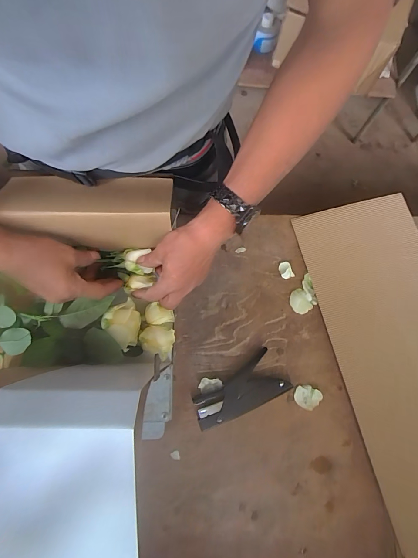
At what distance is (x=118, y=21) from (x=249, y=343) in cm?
42.5

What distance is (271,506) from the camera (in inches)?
17.27

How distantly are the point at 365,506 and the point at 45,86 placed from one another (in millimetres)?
641

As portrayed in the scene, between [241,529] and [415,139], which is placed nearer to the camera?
[241,529]

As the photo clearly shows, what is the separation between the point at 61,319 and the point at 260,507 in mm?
396

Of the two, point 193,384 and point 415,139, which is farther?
point 415,139

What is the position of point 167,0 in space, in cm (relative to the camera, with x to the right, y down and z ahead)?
(-2.4, -15.8, 16.9)

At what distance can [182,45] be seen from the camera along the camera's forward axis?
0.657ft

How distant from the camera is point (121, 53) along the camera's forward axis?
204 millimetres

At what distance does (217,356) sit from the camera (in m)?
0.487

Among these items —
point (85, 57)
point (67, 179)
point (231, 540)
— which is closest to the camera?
point (85, 57)

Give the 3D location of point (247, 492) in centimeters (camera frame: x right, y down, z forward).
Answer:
(5.7, 31.7, 44.5)

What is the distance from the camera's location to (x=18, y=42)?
0.195m

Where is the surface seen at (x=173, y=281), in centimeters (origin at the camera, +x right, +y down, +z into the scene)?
(-4.5, 0.3, 38.3)

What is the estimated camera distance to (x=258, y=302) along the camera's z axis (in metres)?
0.510

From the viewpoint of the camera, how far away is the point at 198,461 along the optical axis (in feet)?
1.488

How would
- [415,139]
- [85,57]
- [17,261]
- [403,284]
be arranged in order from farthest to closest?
[415,139]
[403,284]
[17,261]
[85,57]

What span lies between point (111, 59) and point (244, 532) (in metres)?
0.577

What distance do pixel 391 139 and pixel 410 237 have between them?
46.43 inches

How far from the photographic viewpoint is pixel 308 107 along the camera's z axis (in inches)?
11.41

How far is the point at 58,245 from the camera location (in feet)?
1.206

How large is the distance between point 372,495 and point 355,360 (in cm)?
19.5

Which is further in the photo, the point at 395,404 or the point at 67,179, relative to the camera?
the point at 395,404
